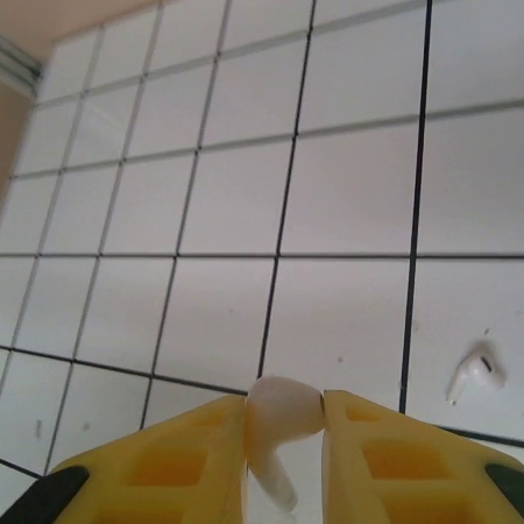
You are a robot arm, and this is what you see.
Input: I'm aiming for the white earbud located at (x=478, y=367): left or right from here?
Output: right
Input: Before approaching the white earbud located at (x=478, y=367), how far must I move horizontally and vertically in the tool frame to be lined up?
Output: right: 11.0 centimetres, then down: 9.9 centimetres
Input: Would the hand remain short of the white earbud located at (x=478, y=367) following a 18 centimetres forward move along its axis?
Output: nope
